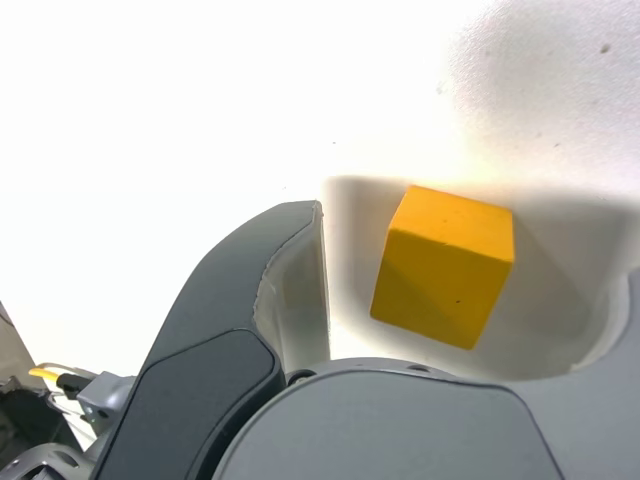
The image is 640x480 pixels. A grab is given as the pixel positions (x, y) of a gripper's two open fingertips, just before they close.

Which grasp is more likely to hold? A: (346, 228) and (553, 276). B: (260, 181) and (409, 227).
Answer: A

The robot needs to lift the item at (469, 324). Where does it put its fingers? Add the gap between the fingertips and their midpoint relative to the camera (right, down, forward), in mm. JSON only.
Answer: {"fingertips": [[367, 227], [523, 273]], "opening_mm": 63, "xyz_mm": [50, 4, 156]}

